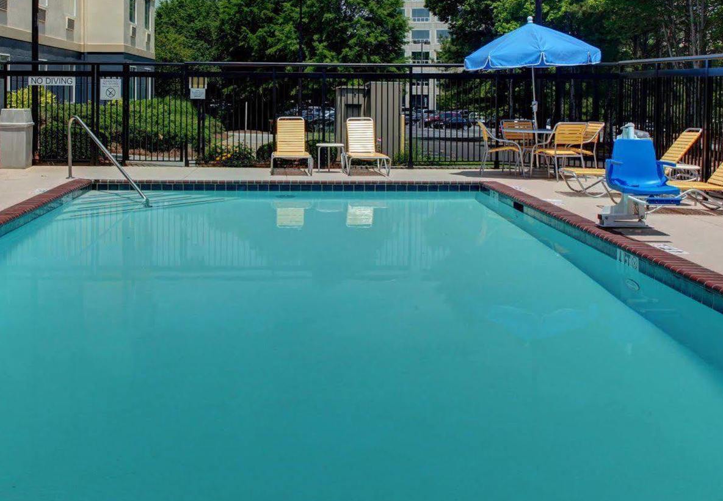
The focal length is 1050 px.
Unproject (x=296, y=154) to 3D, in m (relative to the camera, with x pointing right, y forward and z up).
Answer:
(-1.09, 17.62, 1.61)

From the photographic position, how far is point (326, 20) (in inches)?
2137

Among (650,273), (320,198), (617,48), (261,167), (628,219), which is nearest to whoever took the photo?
(650,273)

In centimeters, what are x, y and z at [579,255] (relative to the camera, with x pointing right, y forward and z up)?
(209, 1026, -5)

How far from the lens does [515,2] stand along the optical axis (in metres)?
43.0

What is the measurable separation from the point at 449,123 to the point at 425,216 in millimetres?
10716

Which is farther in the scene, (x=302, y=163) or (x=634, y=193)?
(x=302, y=163)

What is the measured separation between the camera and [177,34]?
75.7m

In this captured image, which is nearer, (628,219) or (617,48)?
(628,219)

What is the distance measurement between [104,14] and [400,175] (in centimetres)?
2328

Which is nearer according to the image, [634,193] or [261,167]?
[634,193]

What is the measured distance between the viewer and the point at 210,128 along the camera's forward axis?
20.0 metres

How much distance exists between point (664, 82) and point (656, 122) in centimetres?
66

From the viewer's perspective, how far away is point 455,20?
5165cm

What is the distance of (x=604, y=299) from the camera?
8164mm

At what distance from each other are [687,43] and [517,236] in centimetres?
2978

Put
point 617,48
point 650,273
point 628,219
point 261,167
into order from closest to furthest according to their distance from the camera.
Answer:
point 650,273
point 628,219
point 261,167
point 617,48

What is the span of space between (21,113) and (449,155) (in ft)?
35.1

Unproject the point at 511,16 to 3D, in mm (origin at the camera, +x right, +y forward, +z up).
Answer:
(6097, 43593, 9571)

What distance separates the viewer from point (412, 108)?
18.6m

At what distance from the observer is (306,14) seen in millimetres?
54171

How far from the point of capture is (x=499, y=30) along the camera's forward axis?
45.4 m

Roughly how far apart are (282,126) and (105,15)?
22140 mm
